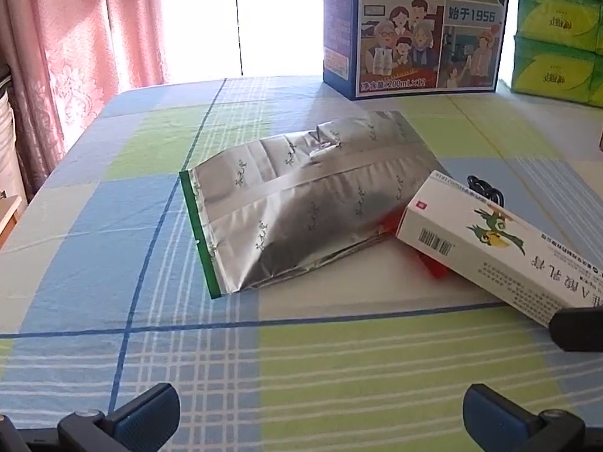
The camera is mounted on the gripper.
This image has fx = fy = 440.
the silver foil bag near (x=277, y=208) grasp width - 78mm
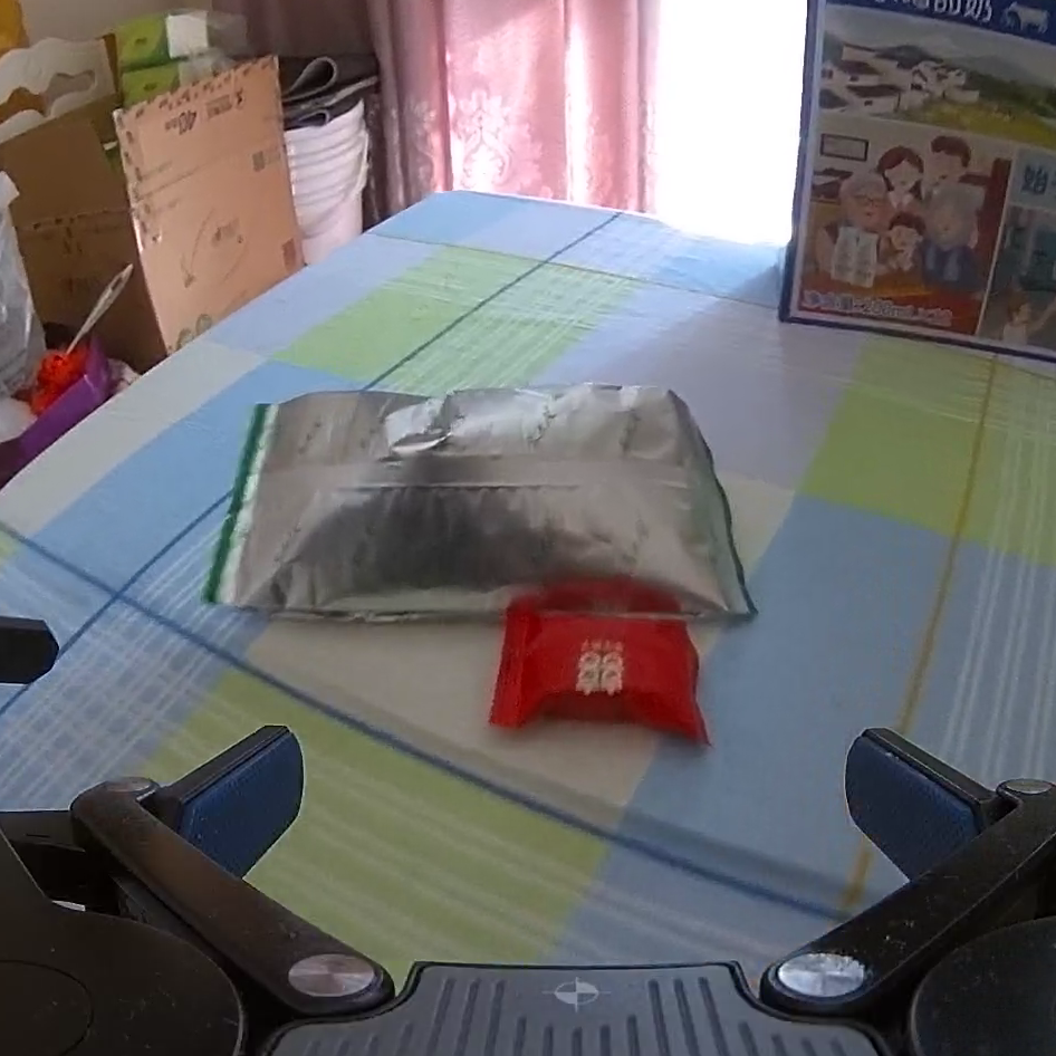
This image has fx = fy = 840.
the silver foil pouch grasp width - 77mm
